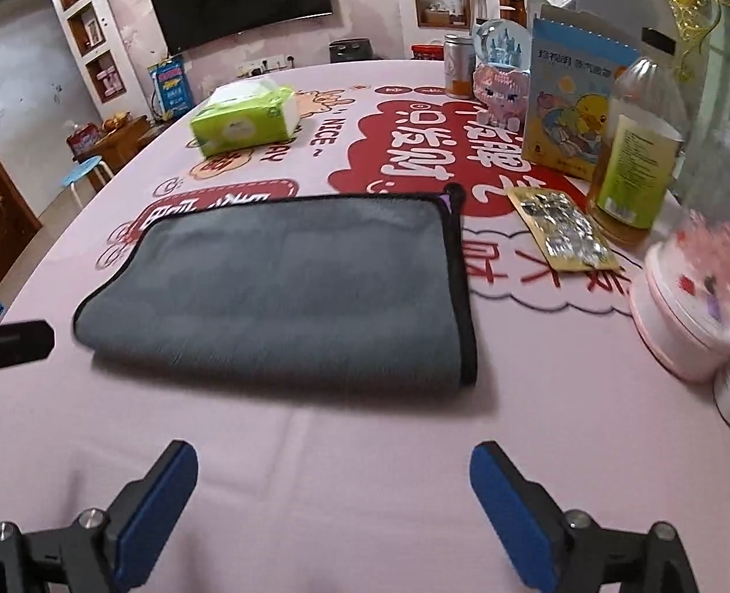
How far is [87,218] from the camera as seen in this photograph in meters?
0.419

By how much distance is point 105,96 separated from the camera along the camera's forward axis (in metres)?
1.855

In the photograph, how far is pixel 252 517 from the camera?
15.4 centimetres

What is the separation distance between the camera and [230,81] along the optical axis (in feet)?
6.399

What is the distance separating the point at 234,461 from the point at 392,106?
0.528 m

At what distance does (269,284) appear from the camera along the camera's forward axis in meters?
0.247

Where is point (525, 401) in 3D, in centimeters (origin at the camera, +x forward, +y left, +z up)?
(18.7, -9.5, -5.8)

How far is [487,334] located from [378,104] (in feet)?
1.472

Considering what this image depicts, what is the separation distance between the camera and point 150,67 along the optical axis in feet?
5.853

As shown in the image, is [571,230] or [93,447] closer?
[93,447]

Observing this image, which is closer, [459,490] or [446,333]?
[459,490]

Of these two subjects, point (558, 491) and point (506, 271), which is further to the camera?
point (506, 271)

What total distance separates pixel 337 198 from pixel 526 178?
0.205 metres

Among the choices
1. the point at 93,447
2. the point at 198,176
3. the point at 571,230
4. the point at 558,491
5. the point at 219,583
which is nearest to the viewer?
the point at 219,583

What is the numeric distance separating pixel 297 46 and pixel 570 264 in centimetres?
221.5

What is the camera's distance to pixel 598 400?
0.181 meters

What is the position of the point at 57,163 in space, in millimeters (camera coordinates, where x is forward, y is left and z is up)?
(2421, 3040, 1512)

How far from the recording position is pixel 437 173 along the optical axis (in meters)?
0.354

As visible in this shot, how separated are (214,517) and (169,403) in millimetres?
86

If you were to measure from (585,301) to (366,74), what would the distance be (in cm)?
68.2

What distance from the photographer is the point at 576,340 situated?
0.211m

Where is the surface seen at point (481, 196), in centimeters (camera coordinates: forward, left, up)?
(32.2, -11.2, 9.8)

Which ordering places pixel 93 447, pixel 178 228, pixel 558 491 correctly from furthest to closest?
pixel 178 228 > pixel 93 447 > pixel 558 491
